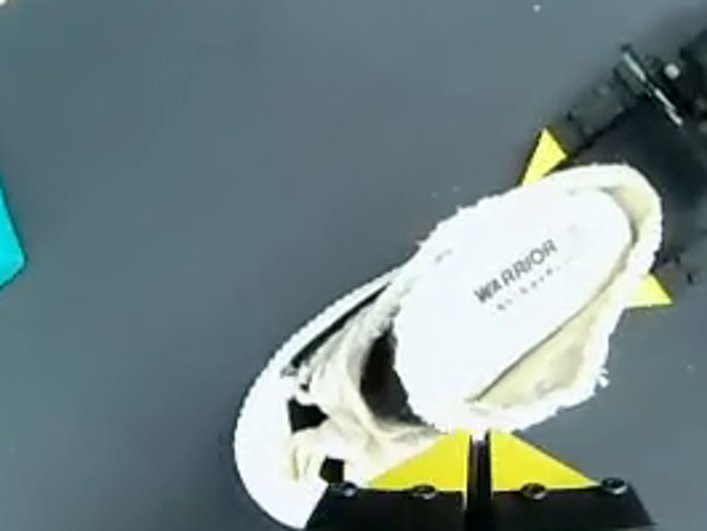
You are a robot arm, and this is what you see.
In camera coordinates, the spot at x=81, y=142 has a depth of 13.9 inches.
Relative to the camera, the spot at x=166, y=470 sits at a depth of 12.6 inches.
Seen from the camera, of the spot at x=609, y=350 and the spot at x=52, y=201 the further one is the spot at x=52, y=201.
The distance from the camera to the spot at x=217, y=462 is 12.5 inches.
From the viewpoint of this photo, the spot at x=545, y=225 is 11.4 inches away.
The spot at x=577, y=54 has a depth from the camera of 12.7 inches.
